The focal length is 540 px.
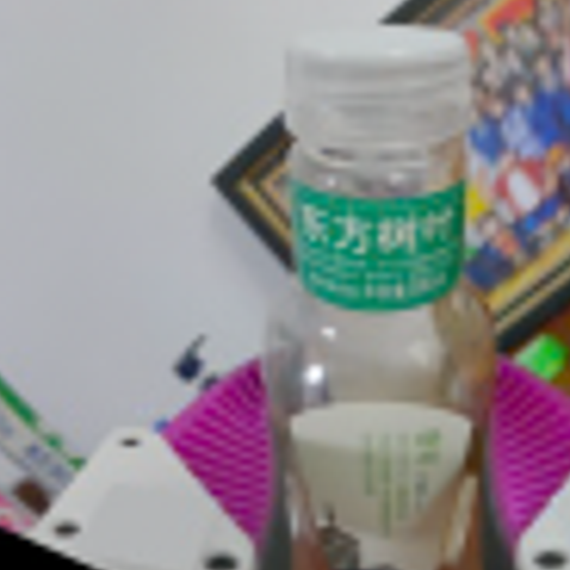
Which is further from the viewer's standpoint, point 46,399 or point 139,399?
point 46,399

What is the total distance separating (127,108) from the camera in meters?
0.602

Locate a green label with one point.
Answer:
[374,294]

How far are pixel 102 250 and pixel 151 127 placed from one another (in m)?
0.188

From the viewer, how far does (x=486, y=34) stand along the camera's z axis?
1.468 feet

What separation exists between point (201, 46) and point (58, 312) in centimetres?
44.7

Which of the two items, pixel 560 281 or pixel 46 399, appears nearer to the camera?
pixel 560 281

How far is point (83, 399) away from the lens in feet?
2.736

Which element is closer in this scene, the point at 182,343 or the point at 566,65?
the point at 566,65

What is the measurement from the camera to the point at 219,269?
26.45 inches

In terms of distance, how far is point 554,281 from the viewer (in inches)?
19.86

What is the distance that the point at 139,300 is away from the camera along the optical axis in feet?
2.360

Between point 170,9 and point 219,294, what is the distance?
34.8cm

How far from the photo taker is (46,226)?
700 millimetres

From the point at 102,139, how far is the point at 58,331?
1.043 ft

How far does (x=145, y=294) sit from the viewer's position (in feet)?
2.336

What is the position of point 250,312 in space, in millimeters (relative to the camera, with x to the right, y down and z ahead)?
(-44, 37, 693)

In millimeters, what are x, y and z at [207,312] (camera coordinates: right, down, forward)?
(-101, 39, 704)
